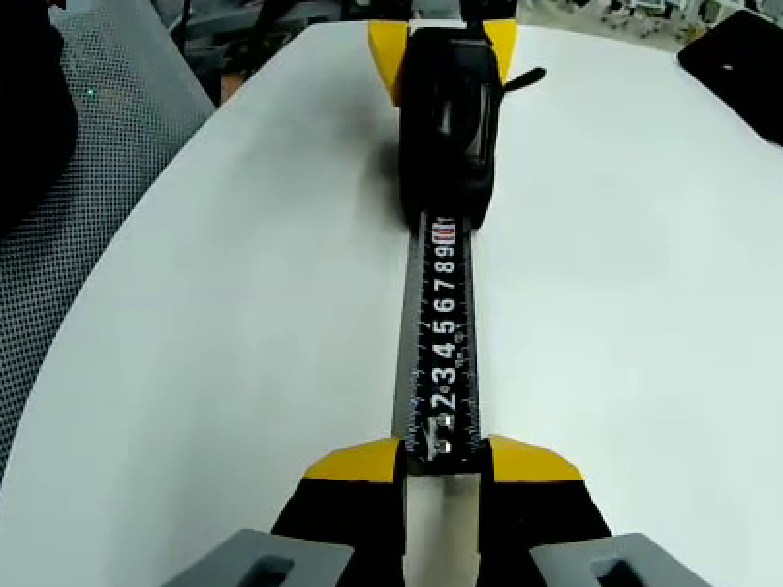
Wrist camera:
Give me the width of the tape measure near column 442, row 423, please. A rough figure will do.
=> 0.02m
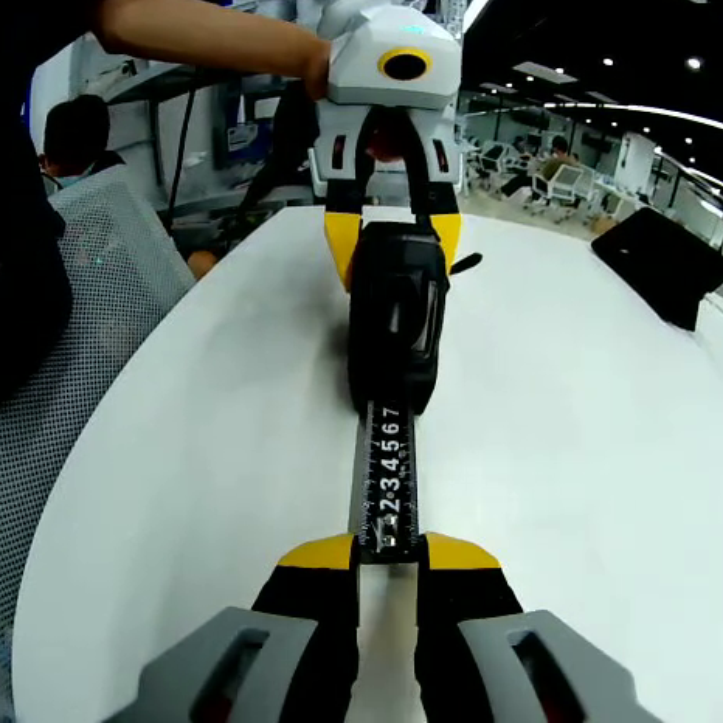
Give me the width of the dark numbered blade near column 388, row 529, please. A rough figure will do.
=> 0.02m
